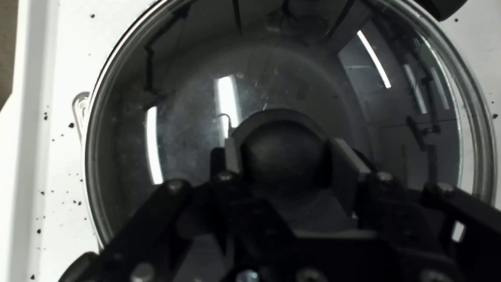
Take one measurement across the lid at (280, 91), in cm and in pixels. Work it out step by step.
True span ≈ 23.4 cm
Edge pixels: (90, 114), (467, 69)
Span in the image = √((467 - 90)² + (114 - 69)²) = 380 px
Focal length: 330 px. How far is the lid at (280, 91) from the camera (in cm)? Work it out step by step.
Depth = focal length · true span / span in the image = 330 · 23.4 / 380 = 20.3 cm
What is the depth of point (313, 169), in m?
0.151
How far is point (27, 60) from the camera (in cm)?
33.0
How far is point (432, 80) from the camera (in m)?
0.201
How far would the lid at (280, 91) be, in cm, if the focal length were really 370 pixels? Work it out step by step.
Depth = focal length · true span / span in the image = 370 · 23.4 / 380 = 22.8 cm
